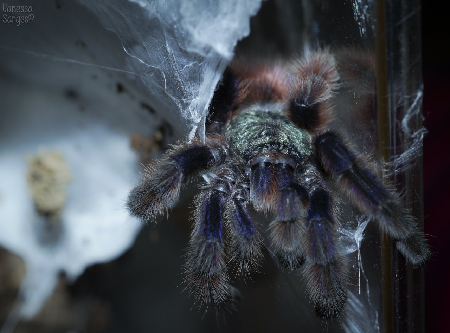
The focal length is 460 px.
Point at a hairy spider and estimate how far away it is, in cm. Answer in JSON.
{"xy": [276, 183], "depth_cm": 7.4}
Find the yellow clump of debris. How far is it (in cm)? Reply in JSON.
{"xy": [48, 182], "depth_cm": 10.5}
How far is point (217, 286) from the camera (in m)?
0.07
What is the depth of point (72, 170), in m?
0.11
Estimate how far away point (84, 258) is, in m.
0.10
